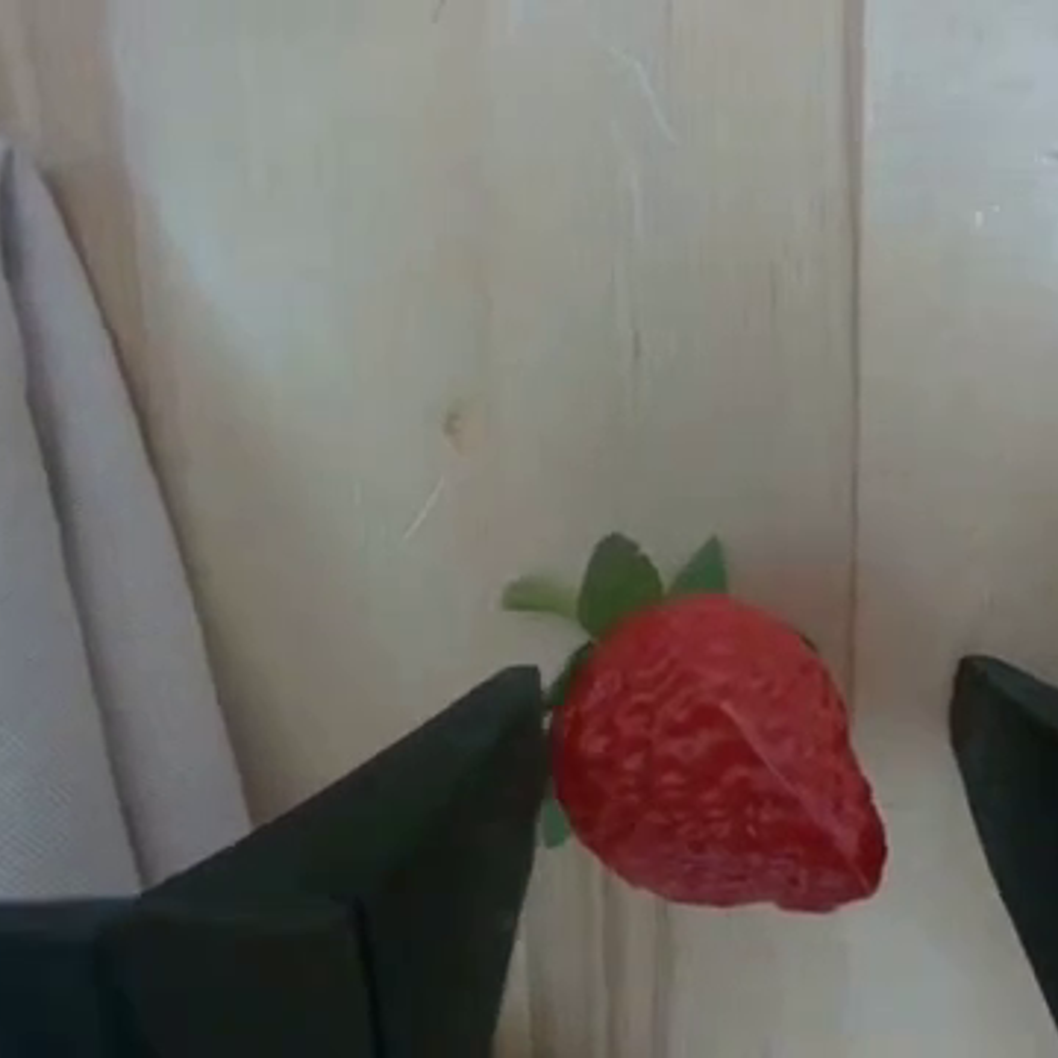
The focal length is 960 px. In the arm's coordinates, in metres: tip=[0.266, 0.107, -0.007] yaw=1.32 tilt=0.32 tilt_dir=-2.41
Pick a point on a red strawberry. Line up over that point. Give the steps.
Red strawberry: pixel (703, 753)
Spot straight below the gripper: (755, 698)
Offset right in the image ~ 0.000 m
Offset up in the image ~ 0.002 m
Image right, in the arm's axes = (cos(yaw), sin(yaw)) = (cos(1.32), sin(1.32)) = (0.248, 0.969)
Image up, in the arm's axes = (-sin(yaw), cos(yaw)) = (-0.969, 0.248)
Move = offset right * image right + offset up * image up = 0.000 * (0.248, 0.969) + 0.002 * (-0.969, 0.248) = (-0.002, 0.000) m
Goal = tip + move = (0.266, 0.107) + (-0.002, 0.000) = (0.264, 0.107) m
Length of the move = sqrt((-0.002)**2 + 0.000**2) = 0.002 m
Lined up before the move (within 0.02 m)? 0.002 < 0.02, so yes
